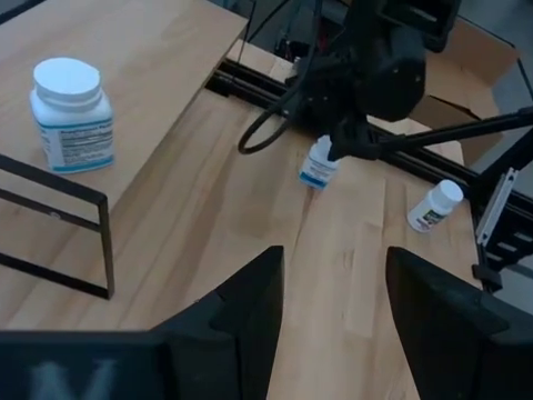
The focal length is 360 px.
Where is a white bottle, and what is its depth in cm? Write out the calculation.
Position in the image: (72, 110)
Edge pixels: (56, 58), (89, 169)
Apparent span = √((89 - 56)² + (169 - 58)²) = 116 px
Actual span ≈ 8.8 cm
Depth = focal length × actual span / apparent span = 360 × 8.8 / 116 = 27.3 cm
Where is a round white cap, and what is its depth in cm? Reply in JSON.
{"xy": [67, 79], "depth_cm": 24.6}
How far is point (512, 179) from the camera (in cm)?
67.5
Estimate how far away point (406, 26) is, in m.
0.352
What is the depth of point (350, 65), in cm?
40.2
